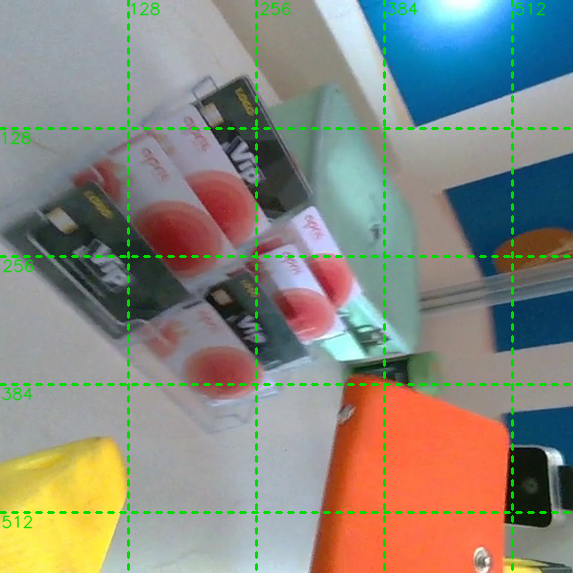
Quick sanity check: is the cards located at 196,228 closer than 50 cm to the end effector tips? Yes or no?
yes
